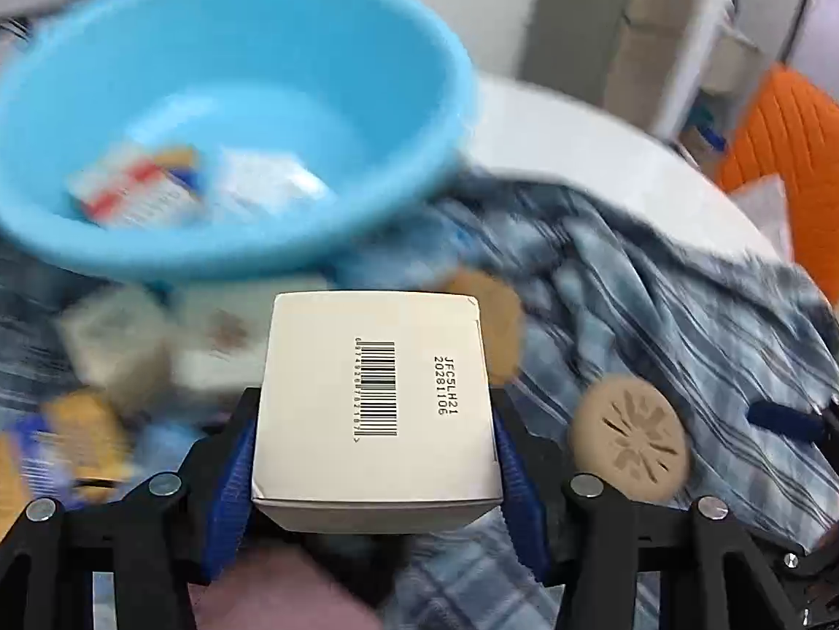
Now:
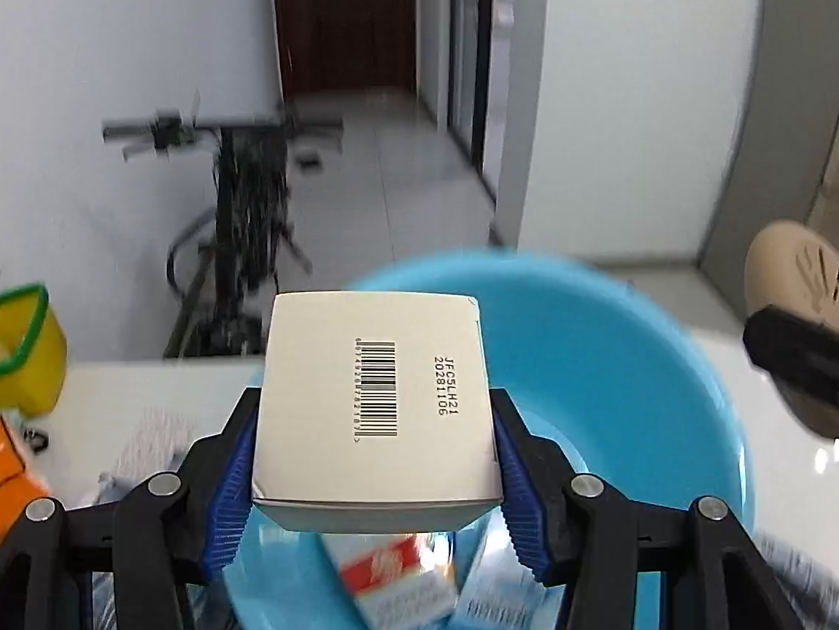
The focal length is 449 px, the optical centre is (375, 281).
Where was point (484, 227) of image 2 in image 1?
hidden
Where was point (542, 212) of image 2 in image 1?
hidden
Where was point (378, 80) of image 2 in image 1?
out of view
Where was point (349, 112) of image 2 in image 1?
hidden
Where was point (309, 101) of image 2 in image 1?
hidden
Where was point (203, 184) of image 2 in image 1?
hidden
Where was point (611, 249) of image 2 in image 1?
hidden
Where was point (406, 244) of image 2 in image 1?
hidden
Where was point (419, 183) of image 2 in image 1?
hidden
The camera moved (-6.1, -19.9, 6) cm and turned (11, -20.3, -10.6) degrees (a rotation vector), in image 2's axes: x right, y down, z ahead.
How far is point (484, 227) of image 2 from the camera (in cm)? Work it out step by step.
Match in image 1: hidden, so can't triangulate
Depth by eye ≈ 208.1 cm
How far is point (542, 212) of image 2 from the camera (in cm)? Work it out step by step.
Match in image 1: hidden, so can't triangulate
Depth by eye ≈ 156.9 cm
